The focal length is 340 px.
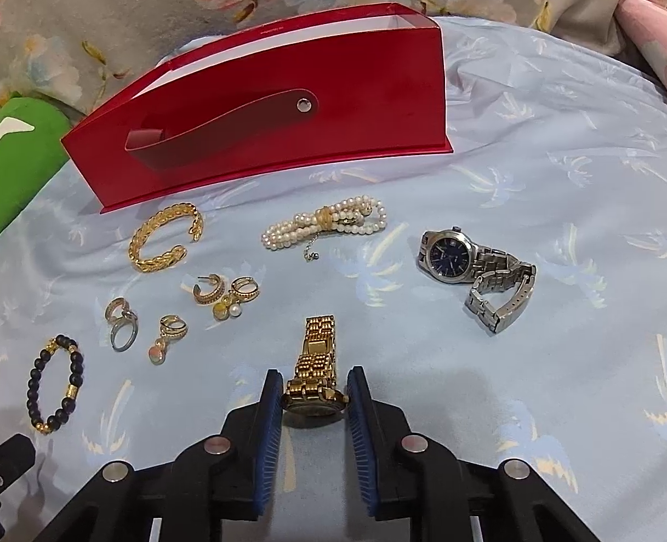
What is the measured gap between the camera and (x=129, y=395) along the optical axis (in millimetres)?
138

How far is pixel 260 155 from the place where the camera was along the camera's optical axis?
0.243 m

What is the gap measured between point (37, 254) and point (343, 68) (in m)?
0.359

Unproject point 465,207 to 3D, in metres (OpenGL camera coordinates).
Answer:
(0.075, 0.037, -0.182)

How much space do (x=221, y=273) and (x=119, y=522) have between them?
0.491 ft

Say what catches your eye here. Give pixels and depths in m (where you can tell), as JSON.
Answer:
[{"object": "red pouch", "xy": [260, 137], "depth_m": 0.229}, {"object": "blue palm-print sheet", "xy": [561, 368], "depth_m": 0.111}, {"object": "silver watch", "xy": [449, 252], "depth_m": 0.147}, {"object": "gold cuff bangle", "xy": [144, 252]}, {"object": "pearl bracelet", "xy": [325, 220]}, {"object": "gold watch", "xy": [317, 357], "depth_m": 0.125}]

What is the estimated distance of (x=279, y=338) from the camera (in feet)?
0.482

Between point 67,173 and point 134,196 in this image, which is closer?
point 134,196

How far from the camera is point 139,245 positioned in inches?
8.58

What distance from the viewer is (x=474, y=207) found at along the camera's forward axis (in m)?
0.181

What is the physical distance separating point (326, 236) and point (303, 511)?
137 mm

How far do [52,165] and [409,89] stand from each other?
628 mm

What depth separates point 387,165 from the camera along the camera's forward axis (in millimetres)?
225

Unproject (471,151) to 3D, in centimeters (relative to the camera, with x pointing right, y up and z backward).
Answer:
(9.8, 8.6, -21.9)

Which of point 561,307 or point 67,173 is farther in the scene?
point 67,173

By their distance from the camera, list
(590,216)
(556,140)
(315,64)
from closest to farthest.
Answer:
(590,216), (315,64), (556,140)

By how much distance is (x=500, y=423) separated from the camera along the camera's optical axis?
104 mm

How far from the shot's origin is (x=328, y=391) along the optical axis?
0.344 ft
